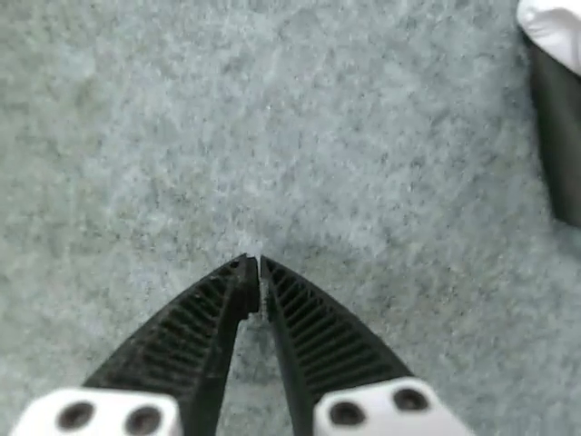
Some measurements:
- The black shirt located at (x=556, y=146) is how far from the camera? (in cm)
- I'd estimate 14.4 cm.
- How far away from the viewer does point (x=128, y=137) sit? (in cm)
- 13.2 cm, roughly.
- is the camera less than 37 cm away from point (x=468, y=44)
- yes
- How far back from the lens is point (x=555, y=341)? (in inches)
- 6.0 in, roughly.
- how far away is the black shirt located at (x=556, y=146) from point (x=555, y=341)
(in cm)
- 7.1 cm
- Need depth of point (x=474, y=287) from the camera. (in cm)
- Maybe 14.8 cm.
